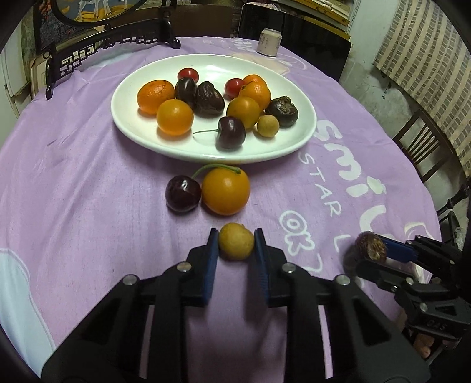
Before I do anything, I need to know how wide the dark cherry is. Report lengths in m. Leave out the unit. 0.026
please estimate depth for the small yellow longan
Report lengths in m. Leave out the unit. 0.110
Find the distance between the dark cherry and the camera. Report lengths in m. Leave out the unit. 0.121
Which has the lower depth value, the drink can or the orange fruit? orange fruit
